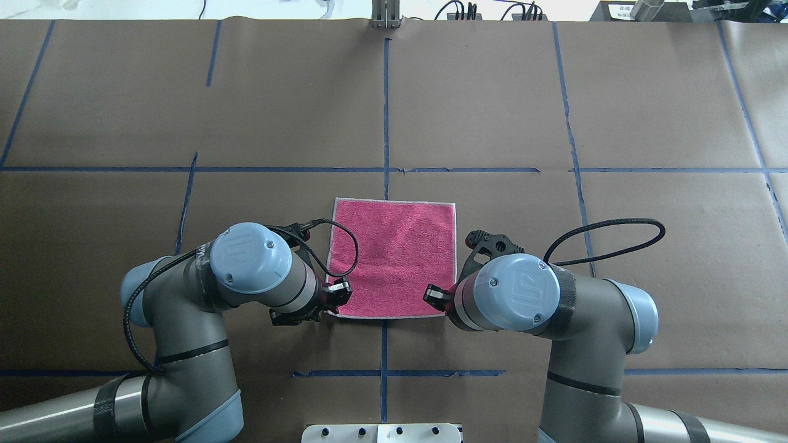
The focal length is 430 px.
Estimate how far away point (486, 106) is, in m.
0.956
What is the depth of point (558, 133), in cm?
93.2
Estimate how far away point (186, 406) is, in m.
0.465
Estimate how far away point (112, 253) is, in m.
0.826
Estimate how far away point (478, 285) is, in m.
0.460
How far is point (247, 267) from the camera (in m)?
0.452
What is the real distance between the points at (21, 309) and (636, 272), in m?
1.147
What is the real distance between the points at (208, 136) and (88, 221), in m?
0.282
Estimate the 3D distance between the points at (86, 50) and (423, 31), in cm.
78.5
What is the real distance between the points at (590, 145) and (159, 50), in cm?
99.5
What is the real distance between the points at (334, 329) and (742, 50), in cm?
113.7
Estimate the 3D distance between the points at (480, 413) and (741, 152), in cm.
78.5
